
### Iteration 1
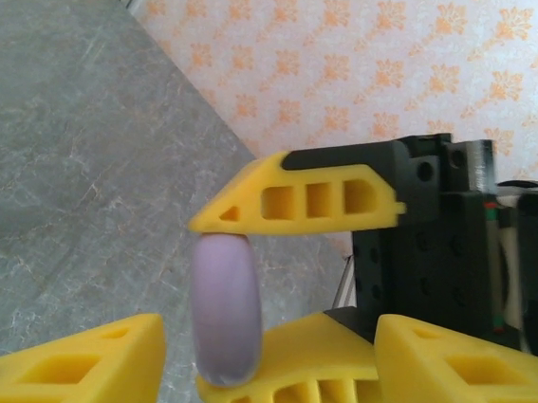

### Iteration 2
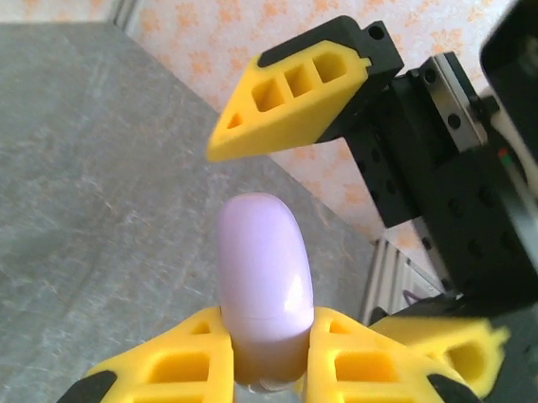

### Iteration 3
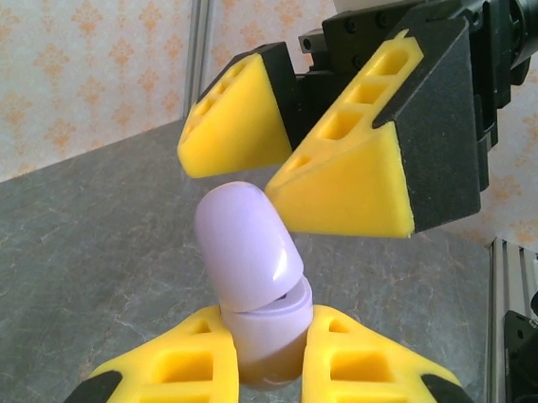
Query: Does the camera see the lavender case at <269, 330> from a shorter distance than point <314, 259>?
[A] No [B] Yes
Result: [B]
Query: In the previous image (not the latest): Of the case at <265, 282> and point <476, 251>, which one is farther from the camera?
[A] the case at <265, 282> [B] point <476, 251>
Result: [B]
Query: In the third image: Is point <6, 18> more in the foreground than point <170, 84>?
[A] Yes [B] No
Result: [A]
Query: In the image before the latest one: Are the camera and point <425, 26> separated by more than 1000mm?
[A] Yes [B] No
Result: [B]
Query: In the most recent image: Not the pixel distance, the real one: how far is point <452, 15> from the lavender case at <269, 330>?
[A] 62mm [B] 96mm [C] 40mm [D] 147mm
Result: [B]
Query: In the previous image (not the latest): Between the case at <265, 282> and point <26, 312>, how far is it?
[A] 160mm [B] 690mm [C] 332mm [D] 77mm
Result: [C]
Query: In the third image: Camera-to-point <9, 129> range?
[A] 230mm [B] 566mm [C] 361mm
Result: [B]
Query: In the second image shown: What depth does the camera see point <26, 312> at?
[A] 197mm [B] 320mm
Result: [B]
